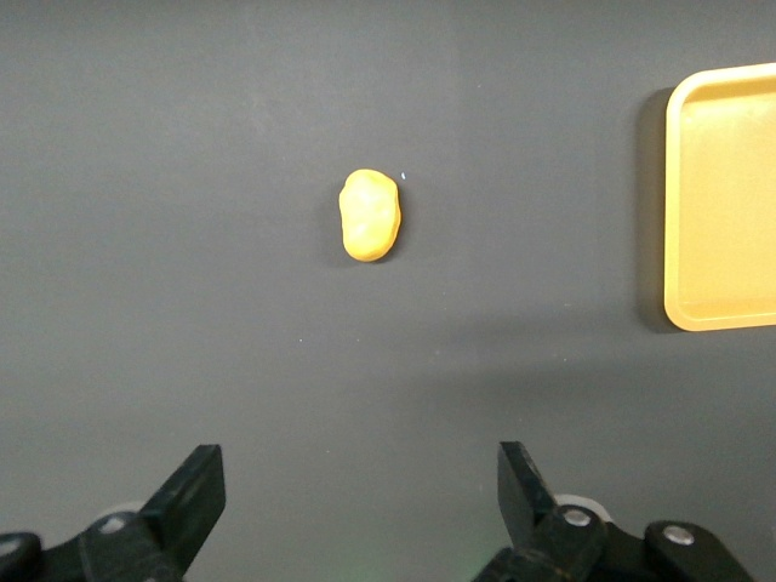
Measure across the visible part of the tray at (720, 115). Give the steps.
Physical span ≈ 25.8 cm
Opposite edges: (720, 70), (720, 327)
Span in pixels = 327 - 70 = 257 px
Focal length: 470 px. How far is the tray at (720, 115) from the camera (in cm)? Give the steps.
Distance = focal length * physical span / span in pixels = 470 * 25.8 / 257 = 47.2 cm
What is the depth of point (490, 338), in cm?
53.7
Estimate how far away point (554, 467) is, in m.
0.56
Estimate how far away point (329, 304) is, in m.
0.54
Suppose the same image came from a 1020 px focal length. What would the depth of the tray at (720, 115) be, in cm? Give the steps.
Distance = focal length * physical span / span in pixels = 1020 * 25.8 / 257 = 102.4 cm
